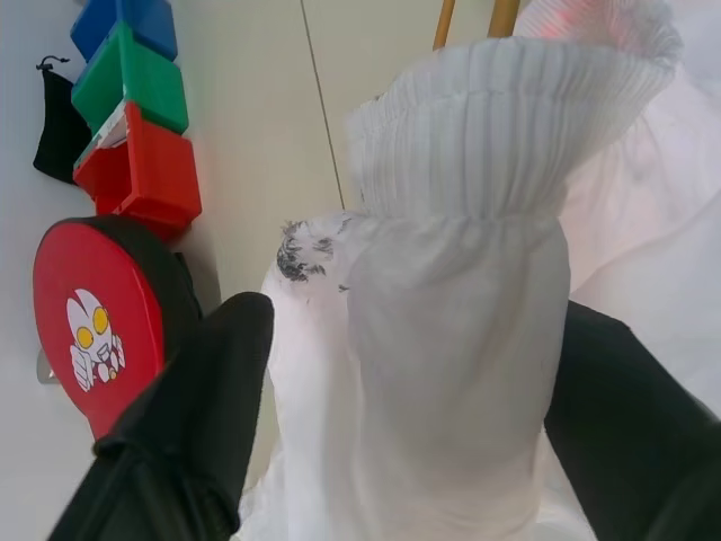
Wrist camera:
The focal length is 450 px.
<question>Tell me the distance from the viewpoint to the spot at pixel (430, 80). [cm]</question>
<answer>7 cm</answer>
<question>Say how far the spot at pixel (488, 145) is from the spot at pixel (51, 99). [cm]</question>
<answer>70 cm</answer>
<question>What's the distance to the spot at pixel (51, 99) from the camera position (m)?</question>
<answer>0.58 m</answer>
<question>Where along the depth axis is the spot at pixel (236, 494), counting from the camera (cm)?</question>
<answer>7 cm</answer>
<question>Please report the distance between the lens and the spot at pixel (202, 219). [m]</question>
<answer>0.47 m</answer>
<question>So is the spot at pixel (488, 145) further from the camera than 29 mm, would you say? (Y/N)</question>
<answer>Y</answer>
